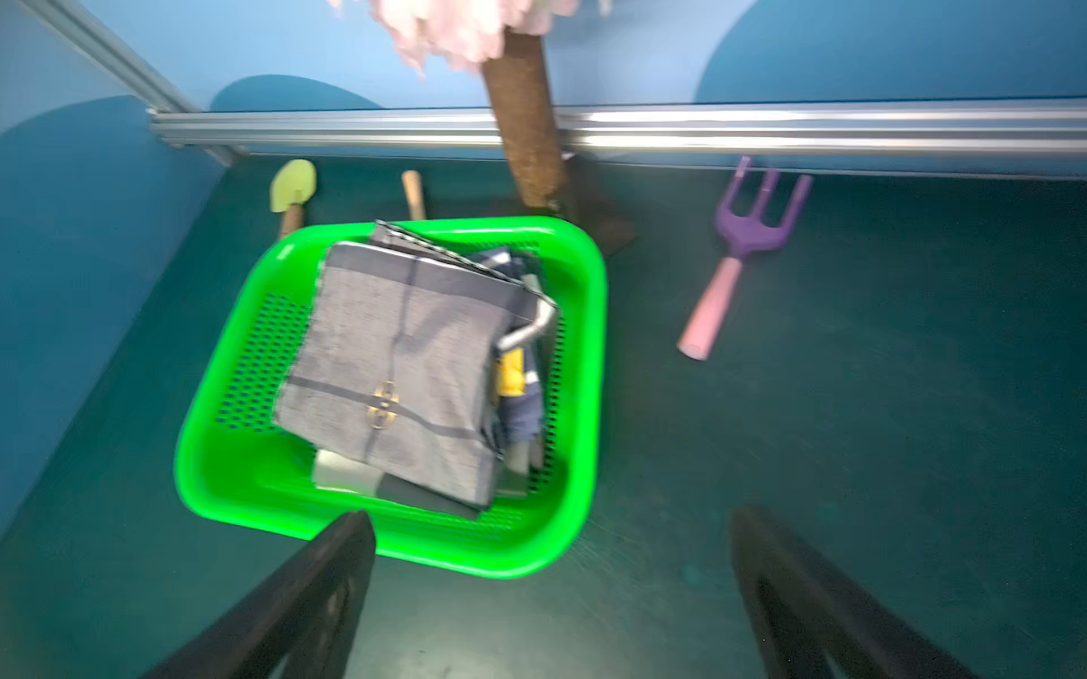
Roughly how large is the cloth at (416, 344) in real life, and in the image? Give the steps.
Real size ≈ 18.3 cm
Opposite edges: (379, 468), (442, 263)
Apparent size = sqrt((442 - 379)^2 + (468 - 263)^2) = 214 px
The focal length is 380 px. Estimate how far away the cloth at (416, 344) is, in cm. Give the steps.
Depth = focal length * real size / apparent size = 380 * 18.3 / 214 = 32.5 cm
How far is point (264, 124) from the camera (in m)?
0.556
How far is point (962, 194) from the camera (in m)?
0.369
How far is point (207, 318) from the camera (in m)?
0.546
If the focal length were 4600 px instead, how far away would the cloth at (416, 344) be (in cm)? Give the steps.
Depth = focal length * real size / apparent size = 4600 * 18.3 / 214 = 393.4 cm
